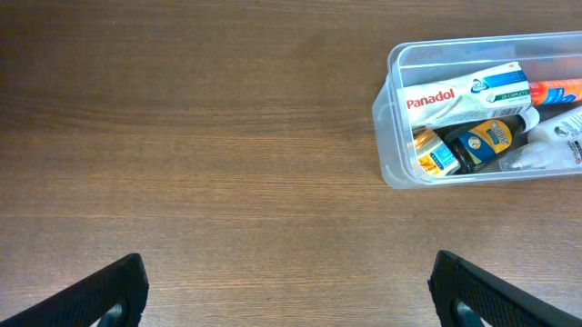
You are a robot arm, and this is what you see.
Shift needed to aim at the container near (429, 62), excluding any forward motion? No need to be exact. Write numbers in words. Fourteen centimetres right / three centimetres up.
